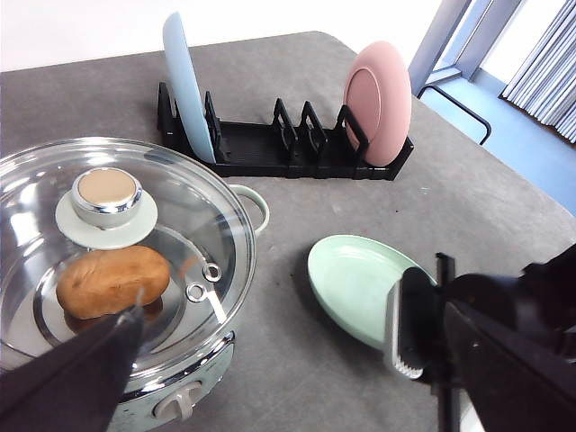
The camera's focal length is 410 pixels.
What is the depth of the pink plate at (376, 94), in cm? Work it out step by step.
Actual span ≈ 19.4 cm
Edges: (377, 41), (377, 166)
Apparent span = 166 - 41 = 125 px
Depth = focal length * actual span / apparent span = 410 * 19.4 / 125 = 63.6 cm
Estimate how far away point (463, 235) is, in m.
0.704
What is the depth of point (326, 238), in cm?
57.0
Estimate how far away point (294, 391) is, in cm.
43.9
